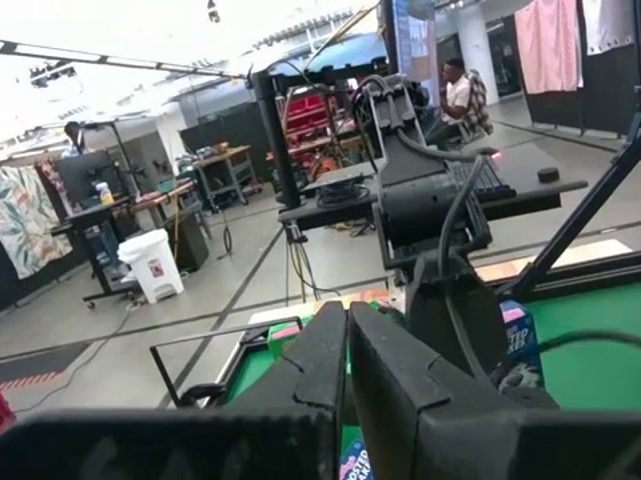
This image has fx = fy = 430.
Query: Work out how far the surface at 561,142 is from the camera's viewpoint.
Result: I'd estimate 5.05 m.
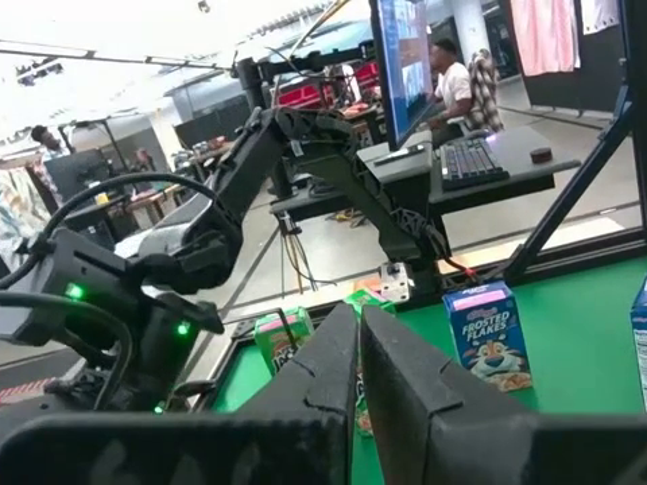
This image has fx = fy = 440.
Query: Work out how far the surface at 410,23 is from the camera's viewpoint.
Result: I'd estimate 1.19 m.
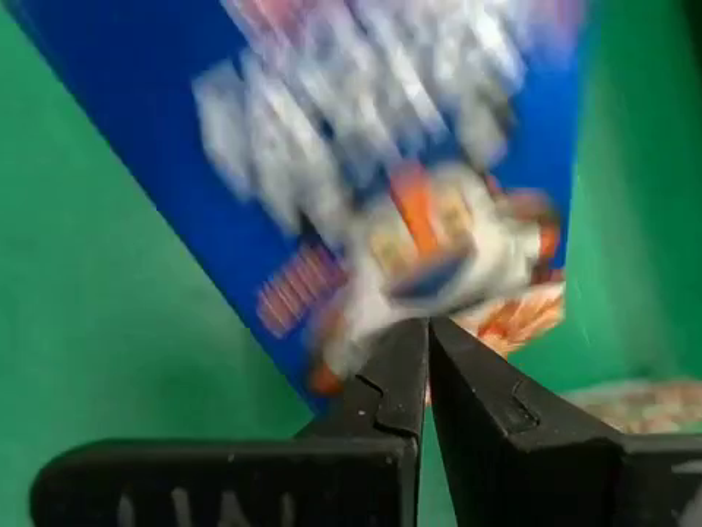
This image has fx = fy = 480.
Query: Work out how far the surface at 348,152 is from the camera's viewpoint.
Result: I'd estimate 0.09 m.
